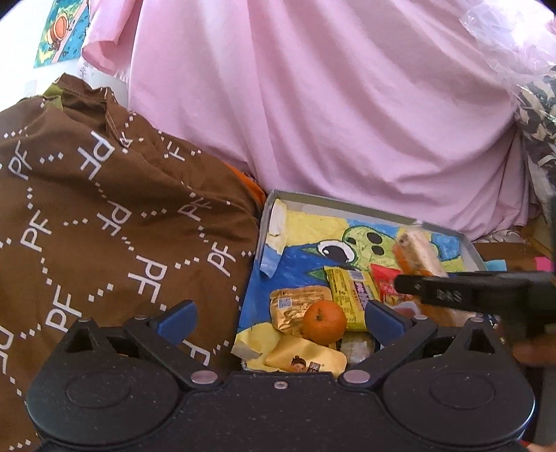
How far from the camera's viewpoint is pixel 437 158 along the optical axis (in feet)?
1.211

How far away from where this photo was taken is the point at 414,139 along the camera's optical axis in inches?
14.15

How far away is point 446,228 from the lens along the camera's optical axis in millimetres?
381

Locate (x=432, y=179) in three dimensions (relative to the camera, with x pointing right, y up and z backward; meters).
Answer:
(0.265, 0.104, -0.388)

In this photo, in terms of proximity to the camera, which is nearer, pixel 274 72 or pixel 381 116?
pixel 274 72

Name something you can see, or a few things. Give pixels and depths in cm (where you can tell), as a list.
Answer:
- pale yellow packet (305, 356): 18.9 cm
- yellow snack bar (351, 296): 24.7 cm
- red wrapper (384, 275): 30.1 cm
- brown cloth (104, 216): 18.5 cm
- blurred puffed rice bar (418, 254)
- gold foil packet (295, 309): 23.5 cm

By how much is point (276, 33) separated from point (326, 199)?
0.855 ft

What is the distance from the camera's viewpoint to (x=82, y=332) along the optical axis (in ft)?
0.243

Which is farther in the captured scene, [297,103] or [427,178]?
[427,178]

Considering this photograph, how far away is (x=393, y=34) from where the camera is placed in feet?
0.967

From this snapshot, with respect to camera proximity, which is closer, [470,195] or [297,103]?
[297,103]

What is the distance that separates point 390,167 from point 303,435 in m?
0.400

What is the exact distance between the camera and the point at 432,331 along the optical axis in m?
0.077

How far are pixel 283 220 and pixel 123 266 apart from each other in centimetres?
22.2

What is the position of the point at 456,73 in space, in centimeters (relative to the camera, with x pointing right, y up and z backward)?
(32.2, 30.4, -32.1)

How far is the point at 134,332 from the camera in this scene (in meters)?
0.077

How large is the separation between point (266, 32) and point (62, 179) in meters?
0.323

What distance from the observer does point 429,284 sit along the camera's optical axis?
0.521 feet
